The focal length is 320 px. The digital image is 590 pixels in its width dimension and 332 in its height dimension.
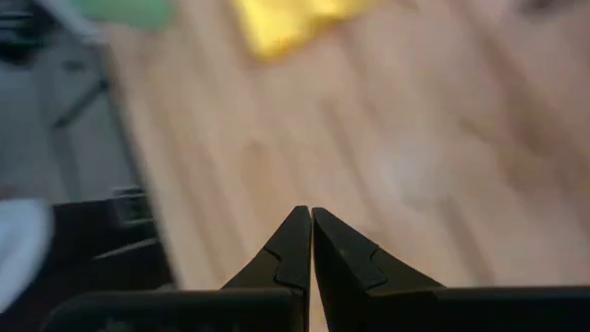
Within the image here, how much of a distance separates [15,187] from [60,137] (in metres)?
0.72

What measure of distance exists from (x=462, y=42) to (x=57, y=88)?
2399mm

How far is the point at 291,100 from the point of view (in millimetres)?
401

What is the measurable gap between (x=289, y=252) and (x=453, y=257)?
0.30m

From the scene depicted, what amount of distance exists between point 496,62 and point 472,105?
0.142 ft

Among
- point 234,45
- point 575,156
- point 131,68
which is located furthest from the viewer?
point 131,68

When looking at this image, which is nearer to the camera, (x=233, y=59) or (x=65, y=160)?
(x=233, y=59)

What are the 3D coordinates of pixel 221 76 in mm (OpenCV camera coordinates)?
(-104, -126, 450)

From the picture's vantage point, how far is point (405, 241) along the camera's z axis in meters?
0.34

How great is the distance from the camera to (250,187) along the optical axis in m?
0.43

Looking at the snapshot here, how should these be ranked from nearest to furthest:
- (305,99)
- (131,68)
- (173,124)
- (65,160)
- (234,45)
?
(305,99) → (234,45) → (173,124) → (131,68) → (65,160)

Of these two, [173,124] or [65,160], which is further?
[65,160]

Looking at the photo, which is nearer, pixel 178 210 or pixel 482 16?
pixel 482 16

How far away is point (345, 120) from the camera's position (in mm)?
370

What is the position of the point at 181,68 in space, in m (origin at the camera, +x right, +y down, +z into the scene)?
(-0.173, -0.149, 0.485)

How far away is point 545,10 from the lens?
0.28 metres

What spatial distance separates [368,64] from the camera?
35.5cm

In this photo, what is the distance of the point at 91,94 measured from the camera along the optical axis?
6.013ft

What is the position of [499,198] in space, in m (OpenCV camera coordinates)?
(0.190, 0.030, 0.304)

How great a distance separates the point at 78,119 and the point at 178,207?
71.88 inches

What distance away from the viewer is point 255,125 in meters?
0.43

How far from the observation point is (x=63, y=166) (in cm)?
200.0

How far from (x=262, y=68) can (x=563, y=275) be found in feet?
1.24
